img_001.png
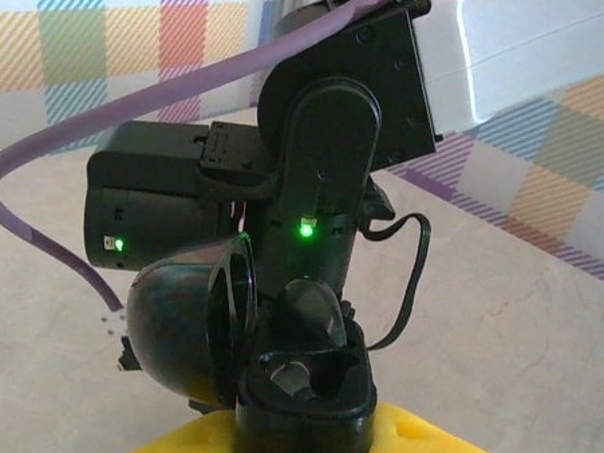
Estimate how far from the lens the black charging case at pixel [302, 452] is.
About 68 millimetres
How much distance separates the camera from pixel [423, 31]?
About 188 millimetres
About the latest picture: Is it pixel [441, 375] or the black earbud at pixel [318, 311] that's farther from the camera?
Pixel [441, 375]
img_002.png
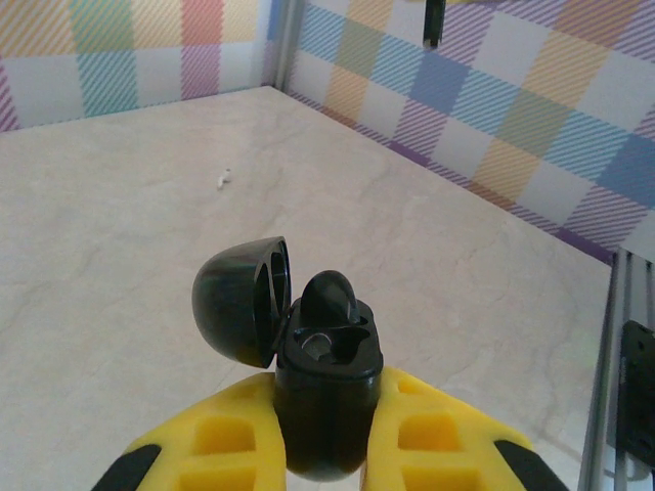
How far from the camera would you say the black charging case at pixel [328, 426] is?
About 69 millimetres
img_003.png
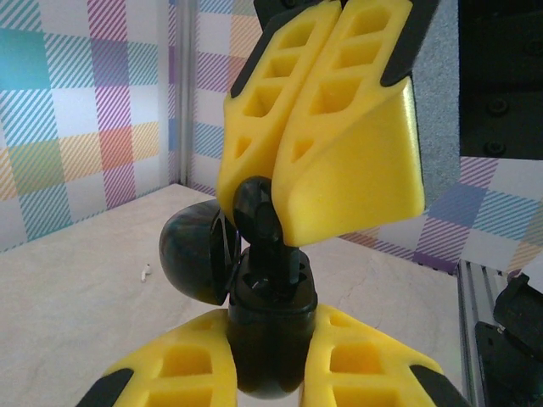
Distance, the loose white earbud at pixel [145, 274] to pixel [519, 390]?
About 536 millimetres
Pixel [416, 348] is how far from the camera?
About 467 millimetres
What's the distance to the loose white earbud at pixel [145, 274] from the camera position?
About 545 millimetres
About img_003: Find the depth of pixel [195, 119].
About 905 millimetres
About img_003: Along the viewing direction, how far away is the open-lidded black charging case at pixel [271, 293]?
About 70 millimetres
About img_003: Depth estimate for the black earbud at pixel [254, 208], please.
About 68 millimetres
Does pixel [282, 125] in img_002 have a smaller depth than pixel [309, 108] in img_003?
No
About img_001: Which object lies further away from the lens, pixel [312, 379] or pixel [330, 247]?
Pixel [330, 247]
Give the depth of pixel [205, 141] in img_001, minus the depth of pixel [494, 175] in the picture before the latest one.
-485 millimetres
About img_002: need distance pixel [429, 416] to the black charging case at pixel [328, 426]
About 17 millimetres
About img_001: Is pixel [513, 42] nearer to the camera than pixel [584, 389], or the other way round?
Pixel [513, 42]
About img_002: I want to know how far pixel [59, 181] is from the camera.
About 448 millimetres
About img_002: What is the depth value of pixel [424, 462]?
About 56 millimetres
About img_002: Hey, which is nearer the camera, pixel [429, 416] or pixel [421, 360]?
Pixel [429, 416]
